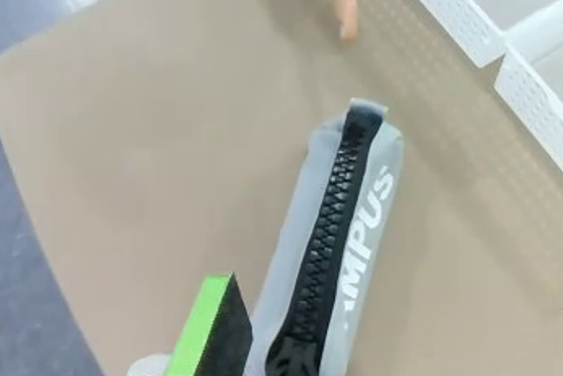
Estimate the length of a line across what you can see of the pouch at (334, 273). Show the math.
True span: about 7.7 cm
Edge pixels: (273, 256), (368, 283)
Apparent span = sqrt((368 - 273)^2 + (283 - 256)^2) = 99 px
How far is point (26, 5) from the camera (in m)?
1.586
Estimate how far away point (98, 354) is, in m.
0.399
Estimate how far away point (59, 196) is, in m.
0.453
